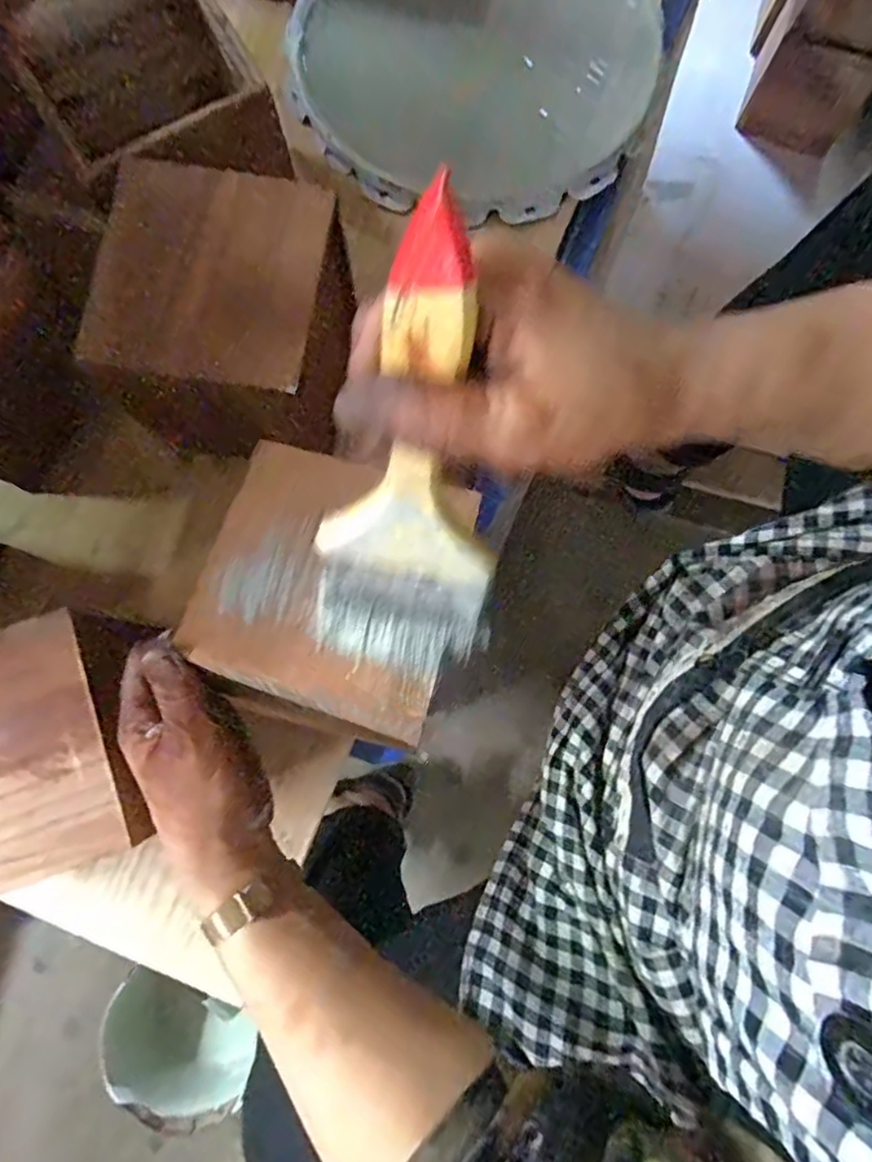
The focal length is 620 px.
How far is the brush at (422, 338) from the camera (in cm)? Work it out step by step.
Edges: (441, 168), (464, 658)
Physical size parallel to the image plane ≈ 17.5 cm
Apparent size = sqrt((464 - 441)^2 + (658 - 168)^2) = 491 px
Distance = focal length * physical size / apparent size = 620 * 17.5 / 491 = 22.1 cm
